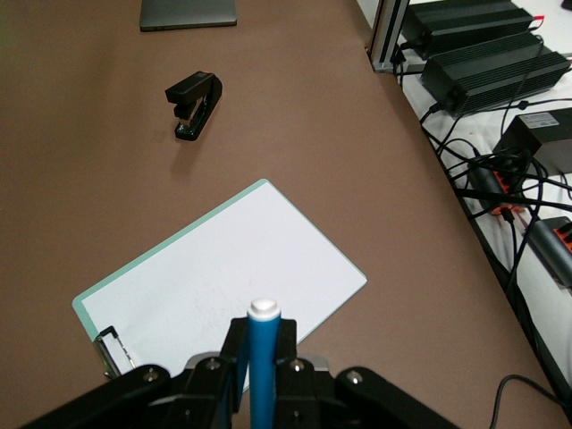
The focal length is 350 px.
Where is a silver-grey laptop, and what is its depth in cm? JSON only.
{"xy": [159, 13], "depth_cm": 76.9}
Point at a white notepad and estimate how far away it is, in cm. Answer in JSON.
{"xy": [172, 303], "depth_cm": 43.0}
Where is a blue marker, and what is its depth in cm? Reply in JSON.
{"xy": [263, 312], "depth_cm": 14.3}
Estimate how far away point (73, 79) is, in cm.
65.7
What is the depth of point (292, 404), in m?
0.092
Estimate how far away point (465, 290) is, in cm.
45.2
